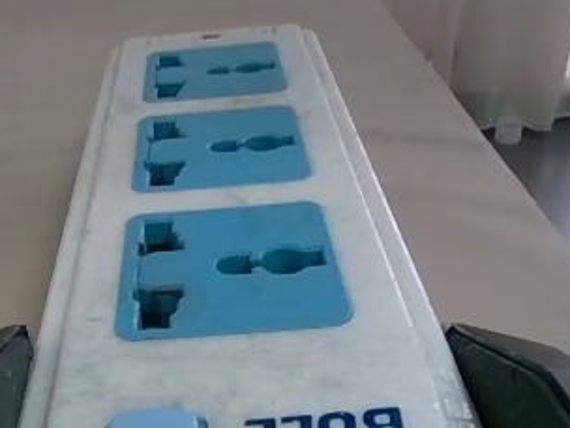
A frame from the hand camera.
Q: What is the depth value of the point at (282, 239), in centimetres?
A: 11.9 centimetres.
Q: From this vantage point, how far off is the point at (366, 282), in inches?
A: 4.3 inches.
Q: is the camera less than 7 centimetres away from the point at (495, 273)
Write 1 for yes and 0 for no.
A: 0
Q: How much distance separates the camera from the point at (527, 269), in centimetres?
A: 17.5 centimetres.
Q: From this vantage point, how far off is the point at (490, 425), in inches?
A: 3.4 inches.
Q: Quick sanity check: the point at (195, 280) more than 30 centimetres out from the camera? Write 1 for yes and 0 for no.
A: 0
